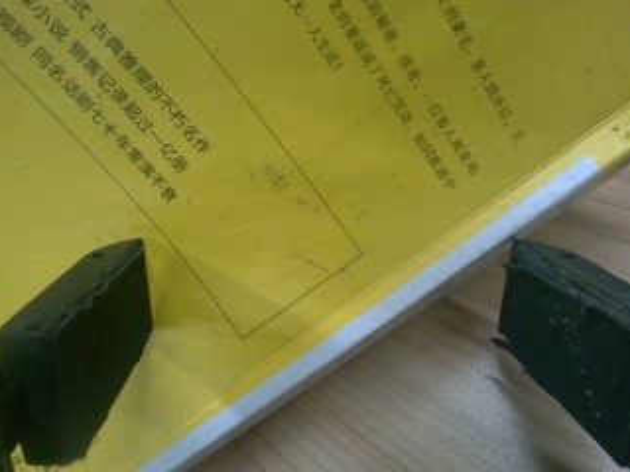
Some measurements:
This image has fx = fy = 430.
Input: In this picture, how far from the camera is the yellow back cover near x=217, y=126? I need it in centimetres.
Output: 8.5 cm
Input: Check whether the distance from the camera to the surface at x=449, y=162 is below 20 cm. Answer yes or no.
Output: yes
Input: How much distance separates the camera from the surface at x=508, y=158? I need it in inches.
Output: 3.8 in
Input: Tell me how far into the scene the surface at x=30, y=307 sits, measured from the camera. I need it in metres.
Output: 0.060 m
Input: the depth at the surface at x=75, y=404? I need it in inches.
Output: 2.3 in
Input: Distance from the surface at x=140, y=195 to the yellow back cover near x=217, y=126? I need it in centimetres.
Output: 2.1 cm
